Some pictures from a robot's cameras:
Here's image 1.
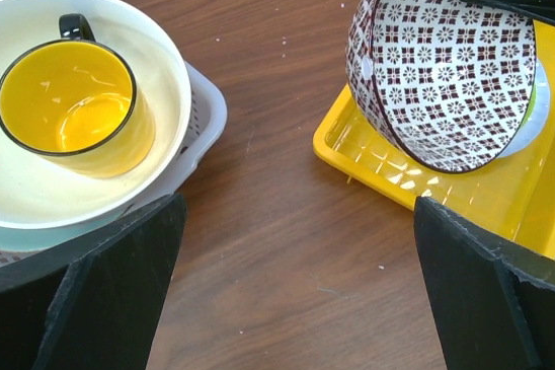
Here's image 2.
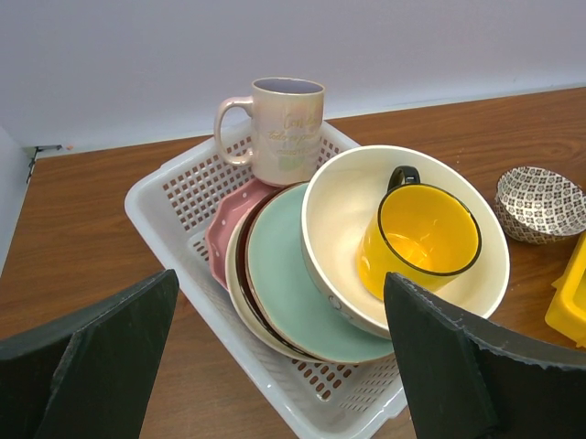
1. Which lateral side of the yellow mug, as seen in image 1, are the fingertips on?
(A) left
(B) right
B
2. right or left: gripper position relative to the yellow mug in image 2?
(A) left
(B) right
A
